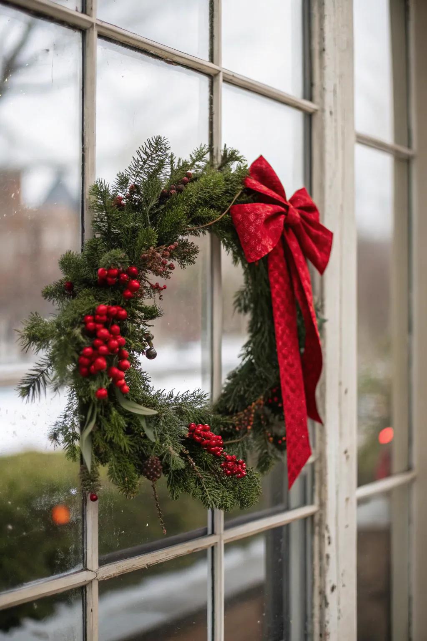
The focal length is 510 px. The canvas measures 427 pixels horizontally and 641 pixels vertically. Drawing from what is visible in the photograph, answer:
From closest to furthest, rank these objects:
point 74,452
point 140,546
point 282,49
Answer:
point 74,452, point 140,546, point 282,49

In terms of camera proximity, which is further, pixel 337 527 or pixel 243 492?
pixel 337 527

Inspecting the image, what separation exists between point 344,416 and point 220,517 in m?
0.41

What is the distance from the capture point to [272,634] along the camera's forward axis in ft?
3.86

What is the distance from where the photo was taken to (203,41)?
1.04m

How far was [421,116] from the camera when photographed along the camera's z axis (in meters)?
1.55

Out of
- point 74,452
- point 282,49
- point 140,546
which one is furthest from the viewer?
point 282,49

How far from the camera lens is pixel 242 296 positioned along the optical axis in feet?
3.60

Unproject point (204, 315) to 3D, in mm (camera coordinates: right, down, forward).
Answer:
(-19, -10, 1056)

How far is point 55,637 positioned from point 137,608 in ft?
0.52

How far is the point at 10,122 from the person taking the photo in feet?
2.64

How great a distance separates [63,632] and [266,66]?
3.97 ft

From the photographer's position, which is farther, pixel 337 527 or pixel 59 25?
pixel 337 527

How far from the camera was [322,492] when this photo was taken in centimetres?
123

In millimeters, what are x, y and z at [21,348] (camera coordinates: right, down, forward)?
(-308, 45, 815)

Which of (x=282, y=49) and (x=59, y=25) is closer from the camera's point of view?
(x=59, y=25)

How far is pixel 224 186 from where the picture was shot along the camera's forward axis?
3.11 feet

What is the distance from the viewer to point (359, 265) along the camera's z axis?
1392 mm

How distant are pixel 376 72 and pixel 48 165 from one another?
105 centimetres

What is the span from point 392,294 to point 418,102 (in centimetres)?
60

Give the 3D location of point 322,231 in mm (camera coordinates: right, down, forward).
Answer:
(230, -188, 1068)

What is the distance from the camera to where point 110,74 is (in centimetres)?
91

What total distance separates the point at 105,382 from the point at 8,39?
56cm
